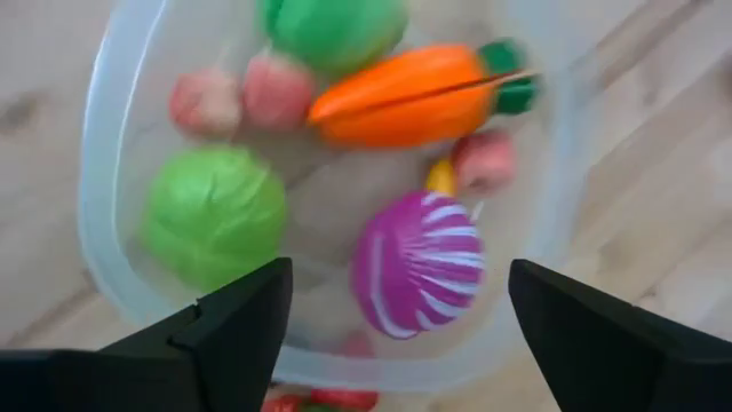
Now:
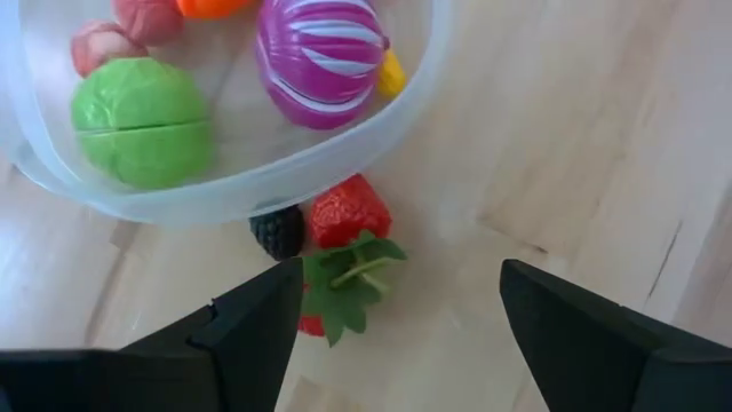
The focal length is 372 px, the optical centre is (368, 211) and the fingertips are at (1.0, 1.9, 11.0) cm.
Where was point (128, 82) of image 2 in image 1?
[247, 208]
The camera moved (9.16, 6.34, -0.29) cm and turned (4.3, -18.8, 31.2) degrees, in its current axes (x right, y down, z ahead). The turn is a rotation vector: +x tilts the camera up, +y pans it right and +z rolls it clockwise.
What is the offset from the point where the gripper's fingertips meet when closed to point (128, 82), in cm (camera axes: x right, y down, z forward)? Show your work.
Same point in image 1: (247, 208)
Lens distortion: small
With the camera's turn undone = (247, 208) rotated by (-4.3, 18.8, -31.2) degrees = (390, 263)
Parallax in x = 390 - 128 = 262 px
Pixels from centre = 390 - 368 = 22 px
Depth = (focal length · move right - pixels from centre · move ahead) / parallax = (372 · 9.16 - 22 · (-0.29)) / 262 = (3407.52 - (-6.38)) / 262 = 3413.9 / 262 = 13.0 cm
Right of the camera ≈ -8.5 cm
Down from the camera ≈ -4.6 cm
Offset = (right, down, depth) - fingertips = (-8.5, -4.6, 13.0) - (1.0, 1.9, 11.0) = (-9.5, -6.5, 2.0) cm
Would closing now pinch that exact spot? no
